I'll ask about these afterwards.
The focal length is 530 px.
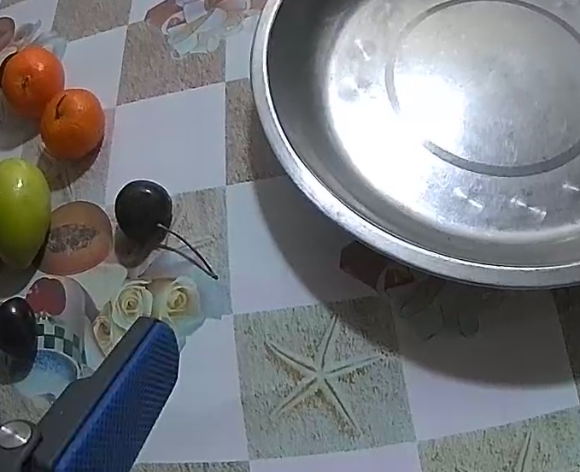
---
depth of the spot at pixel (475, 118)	23.2 cm
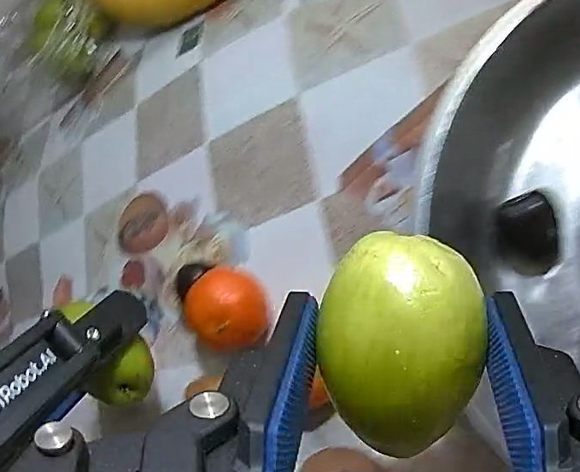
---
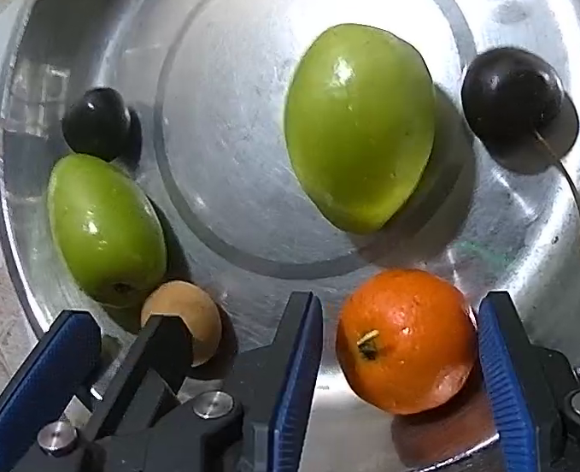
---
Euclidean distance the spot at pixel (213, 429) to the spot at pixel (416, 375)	4.6 cm
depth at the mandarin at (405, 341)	10.4 cm
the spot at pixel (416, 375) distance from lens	10.6 cm
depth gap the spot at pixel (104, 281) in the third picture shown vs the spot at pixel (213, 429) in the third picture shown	7.8 cm
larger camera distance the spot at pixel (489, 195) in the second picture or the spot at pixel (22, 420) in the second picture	the spot at pixel (489, 195) in the second picture
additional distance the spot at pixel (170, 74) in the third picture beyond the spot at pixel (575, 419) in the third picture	11.3 cm
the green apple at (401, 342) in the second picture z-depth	10.0 cm
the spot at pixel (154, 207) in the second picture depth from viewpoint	32.9 cm
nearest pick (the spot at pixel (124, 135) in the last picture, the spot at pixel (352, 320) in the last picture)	the spot at pixel (352, 320) in the last picture
